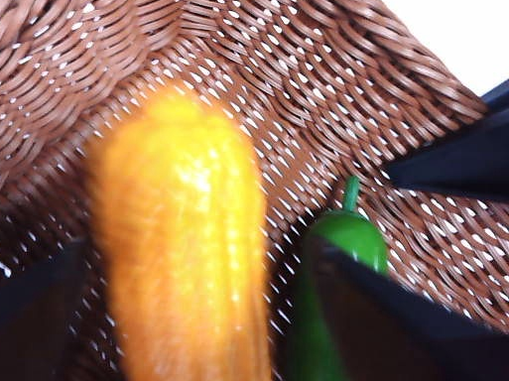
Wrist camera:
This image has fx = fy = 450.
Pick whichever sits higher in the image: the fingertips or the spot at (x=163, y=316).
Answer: The fingertips.
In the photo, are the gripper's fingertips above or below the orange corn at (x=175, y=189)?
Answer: Below.
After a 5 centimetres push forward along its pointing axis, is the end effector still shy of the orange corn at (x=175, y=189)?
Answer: No.
